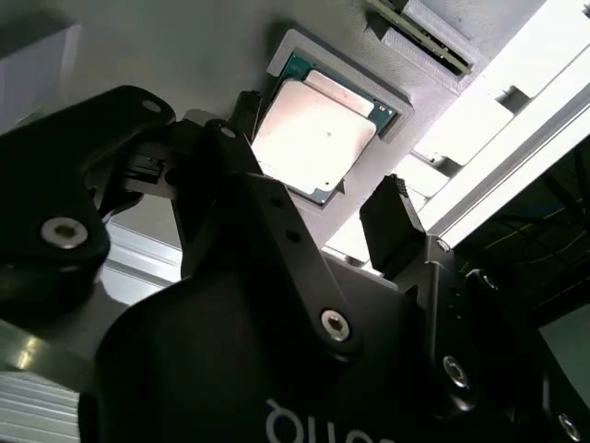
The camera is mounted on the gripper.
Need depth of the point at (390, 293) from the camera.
0.097m
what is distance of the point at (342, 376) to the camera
0.068m
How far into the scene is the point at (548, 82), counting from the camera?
0.153m
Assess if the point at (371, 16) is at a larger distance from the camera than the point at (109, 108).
yes
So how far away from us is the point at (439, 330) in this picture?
0.083m
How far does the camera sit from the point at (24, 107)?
0.129m
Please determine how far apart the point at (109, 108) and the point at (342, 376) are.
0.084m
